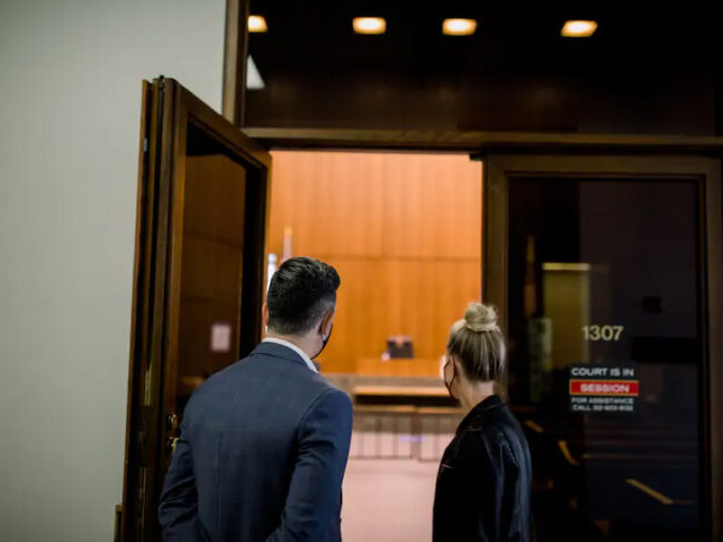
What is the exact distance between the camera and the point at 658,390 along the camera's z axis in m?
2.62

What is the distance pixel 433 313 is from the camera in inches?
319

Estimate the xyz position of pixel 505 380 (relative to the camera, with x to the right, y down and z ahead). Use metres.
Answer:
(0.61, 0.47, 2.62)

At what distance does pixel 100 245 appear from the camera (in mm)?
2606

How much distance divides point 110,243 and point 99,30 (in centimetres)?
94

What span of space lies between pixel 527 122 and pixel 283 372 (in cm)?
188

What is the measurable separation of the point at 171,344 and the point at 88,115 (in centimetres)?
130

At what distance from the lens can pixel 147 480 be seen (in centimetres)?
182

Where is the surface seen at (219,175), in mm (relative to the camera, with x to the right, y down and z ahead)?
(-563, -379, 2485)

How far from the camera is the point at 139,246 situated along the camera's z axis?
73.0 inches

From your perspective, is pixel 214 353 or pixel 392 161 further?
pixel 392 161

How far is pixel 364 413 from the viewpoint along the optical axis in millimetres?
6435

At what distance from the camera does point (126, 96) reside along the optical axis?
8.77ft

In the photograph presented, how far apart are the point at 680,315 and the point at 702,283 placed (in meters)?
0.16

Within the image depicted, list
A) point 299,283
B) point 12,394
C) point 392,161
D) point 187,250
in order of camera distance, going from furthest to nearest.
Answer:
point 392,161, point 12,394, point 187,250, point 299,283

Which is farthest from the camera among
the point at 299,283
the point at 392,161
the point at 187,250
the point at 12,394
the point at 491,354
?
the point at 392,161

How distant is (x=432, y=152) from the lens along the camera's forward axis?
108 inches

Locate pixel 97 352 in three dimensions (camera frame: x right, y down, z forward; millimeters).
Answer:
(-1084, 335, 2579)

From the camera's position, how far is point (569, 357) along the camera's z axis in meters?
2.63

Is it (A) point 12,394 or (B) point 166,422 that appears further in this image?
(A) point 12,394

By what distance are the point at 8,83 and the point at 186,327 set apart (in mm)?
1422

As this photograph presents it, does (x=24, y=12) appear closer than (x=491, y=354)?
No

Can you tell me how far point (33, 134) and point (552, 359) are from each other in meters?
2.41
